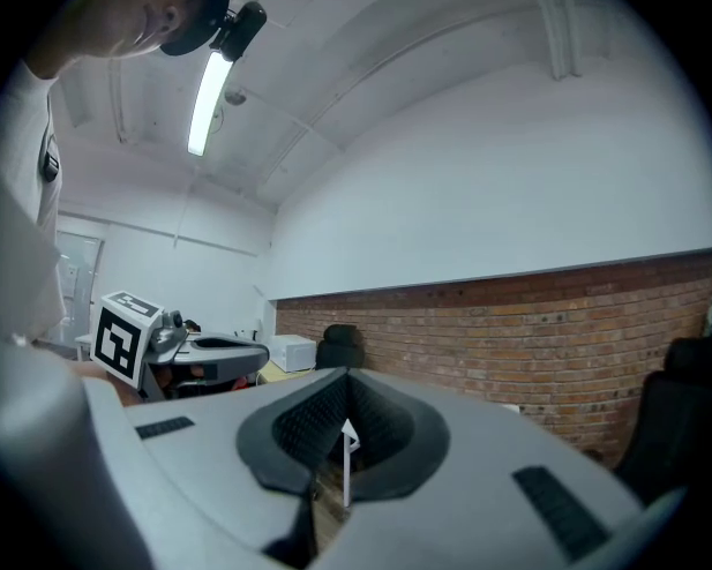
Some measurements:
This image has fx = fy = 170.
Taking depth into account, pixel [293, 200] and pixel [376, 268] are 1.75 metres apart.
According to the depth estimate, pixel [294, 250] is 1.90 metres from the camera.
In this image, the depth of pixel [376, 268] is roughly 1.12 metres.
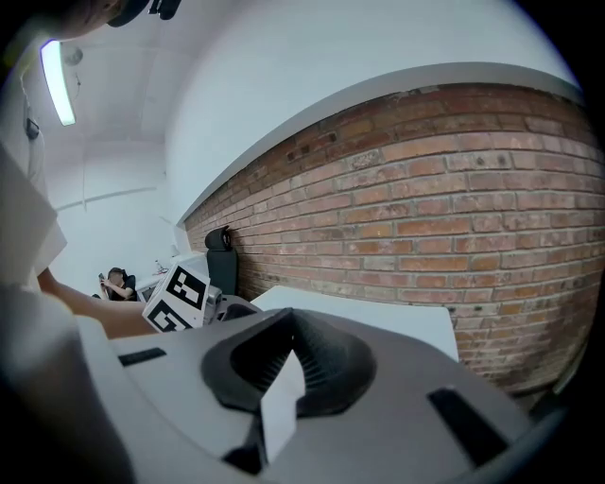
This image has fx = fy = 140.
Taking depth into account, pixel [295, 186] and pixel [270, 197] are 0.15 metres apart.
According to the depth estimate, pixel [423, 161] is 0.30 metres from the camera.
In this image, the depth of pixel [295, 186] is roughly 0.57 metres.
